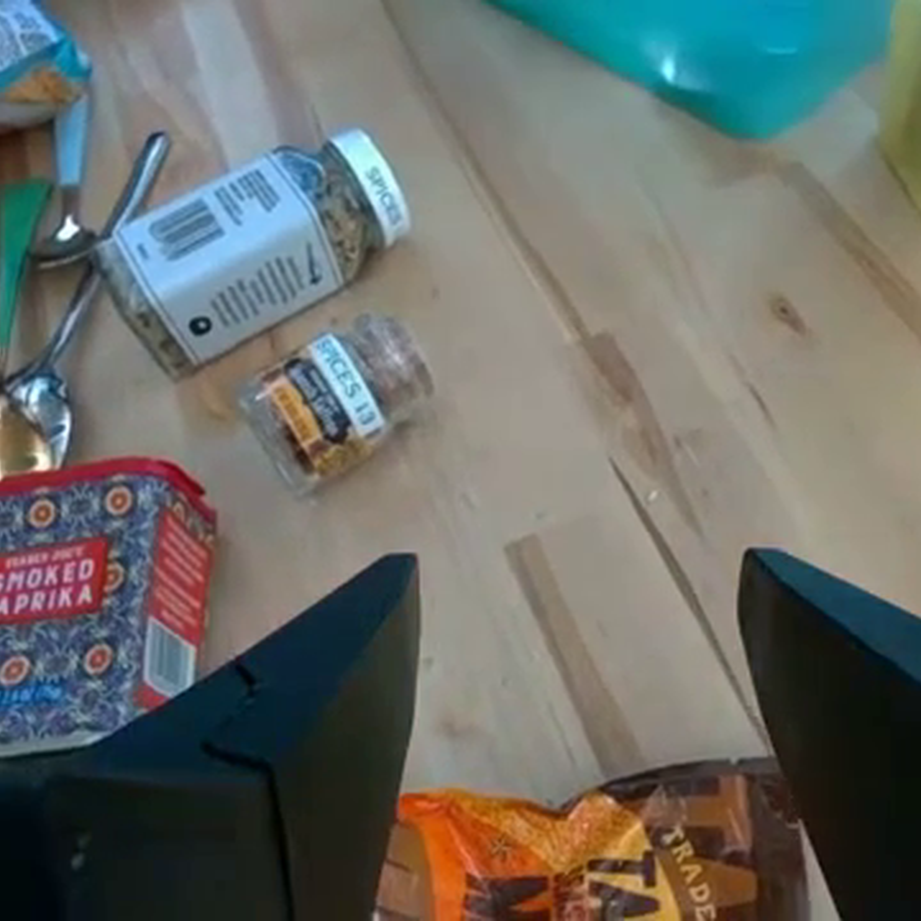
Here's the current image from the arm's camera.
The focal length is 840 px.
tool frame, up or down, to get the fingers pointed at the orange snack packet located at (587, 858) You'd move down.
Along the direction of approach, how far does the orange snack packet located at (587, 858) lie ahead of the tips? 2.4in or so.
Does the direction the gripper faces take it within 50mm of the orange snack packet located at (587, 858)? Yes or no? no
